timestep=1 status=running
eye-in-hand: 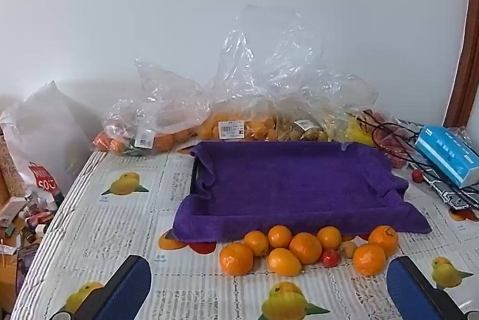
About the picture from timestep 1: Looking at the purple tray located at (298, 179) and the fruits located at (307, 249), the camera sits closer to the fruits.
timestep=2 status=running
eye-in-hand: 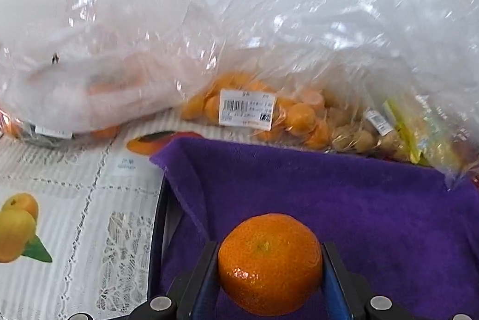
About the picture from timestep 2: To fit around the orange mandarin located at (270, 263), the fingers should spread 3.9 centimetres.
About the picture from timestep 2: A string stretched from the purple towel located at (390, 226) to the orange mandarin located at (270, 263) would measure 18.7 centimetres.
